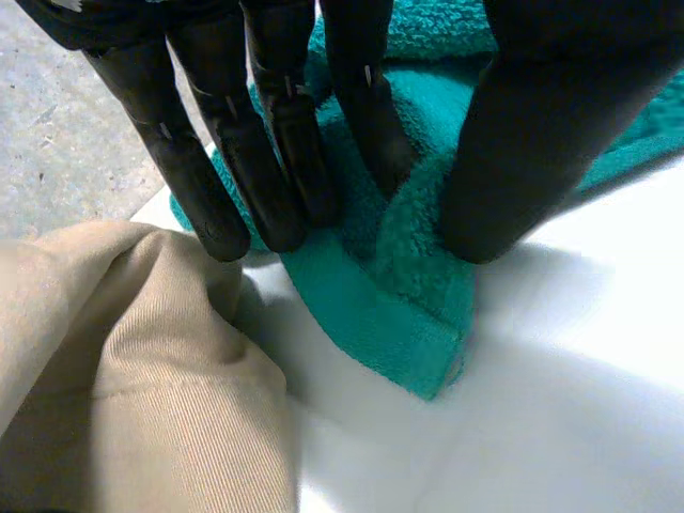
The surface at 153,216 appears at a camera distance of 18.8 in.
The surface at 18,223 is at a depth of 18.6 in.
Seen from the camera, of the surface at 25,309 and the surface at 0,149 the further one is the surface at 0,149.
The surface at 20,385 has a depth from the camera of 3.3 in.
